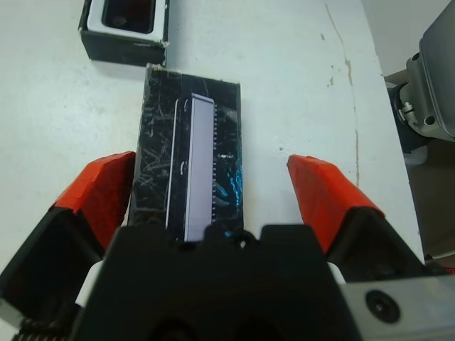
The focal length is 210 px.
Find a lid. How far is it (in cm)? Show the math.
Pixel: (190, 170)
Edges: (137, 150), (241, 162)
Apparent span = sqrt((241 - 137)^2 + (162 - 150)^2) = 105 px
True span: about 5.3 cm
Depth = focal length * true span / apparent span = 210 * 5.3 / 105 = 10.6 cm
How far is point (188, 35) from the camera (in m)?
0.164
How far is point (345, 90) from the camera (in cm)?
18.8
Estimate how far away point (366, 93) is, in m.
0.194
